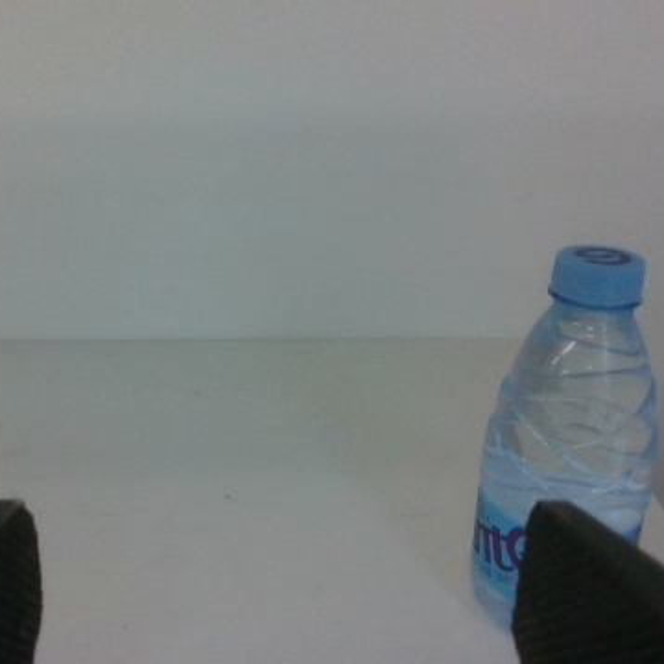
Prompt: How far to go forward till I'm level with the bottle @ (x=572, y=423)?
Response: Roughly 18.4 cm.

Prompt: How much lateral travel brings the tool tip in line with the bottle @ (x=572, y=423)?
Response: Probably 11.9 cm to the right.

